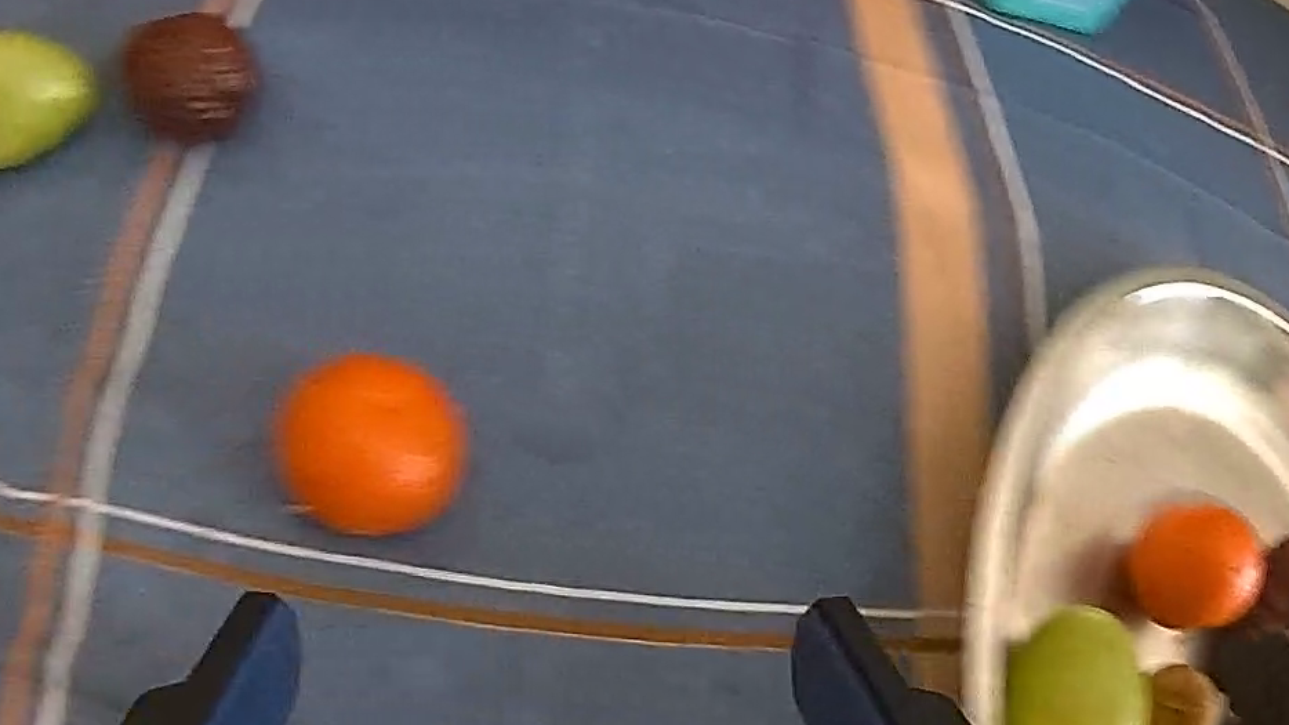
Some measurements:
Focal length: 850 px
In the real world, how wide is the orange round mandarin at column 373, row 449?
=> 3.7 centimetres
What distance is the orange round mandarin at column 373, row 449 from the camera at?
=> 15.5 centimetres
How far is the small round tan-brown fruit at column 189, row 68 from where the picture was taken?
=> 19.1 centimetres
